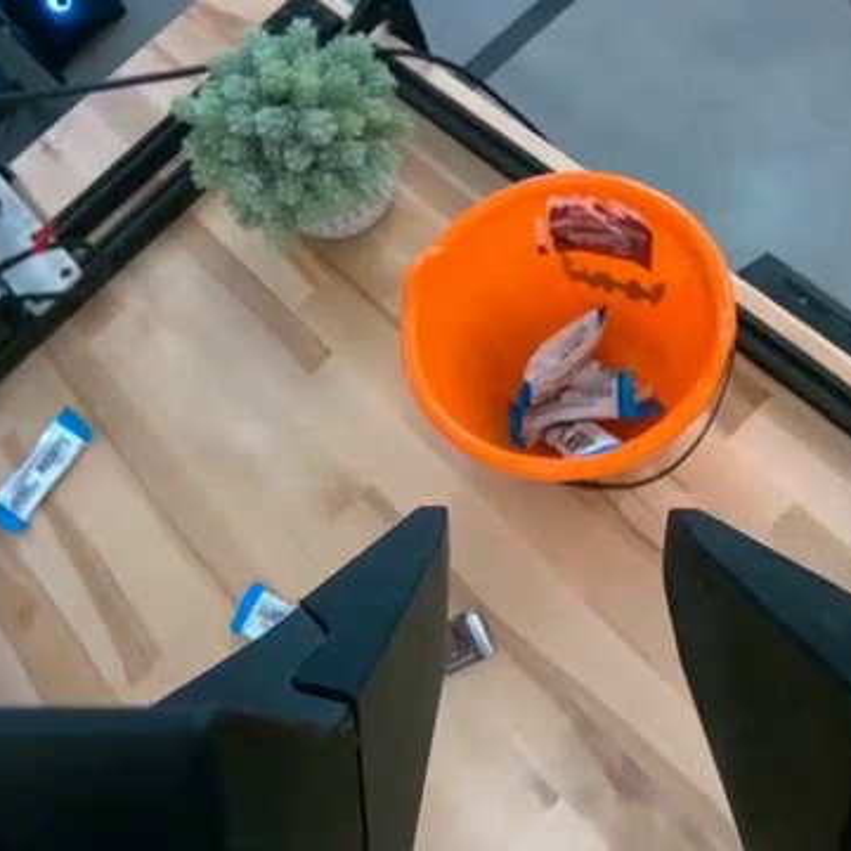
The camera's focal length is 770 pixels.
Question: Is more or less of the small green plant at 296,119 found on the photo's right half than on its left half?
Answer: less

Question: Is the left half of the image free of the small green plant at 296,119?
Answer: no

